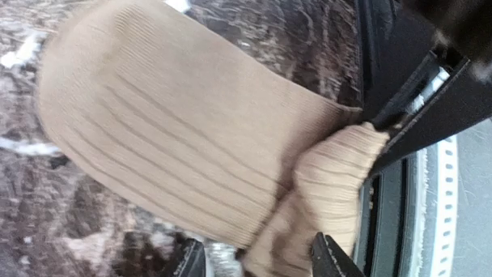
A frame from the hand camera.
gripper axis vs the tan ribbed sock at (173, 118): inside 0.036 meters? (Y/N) N
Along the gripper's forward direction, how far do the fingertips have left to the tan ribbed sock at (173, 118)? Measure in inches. 1.2 inches
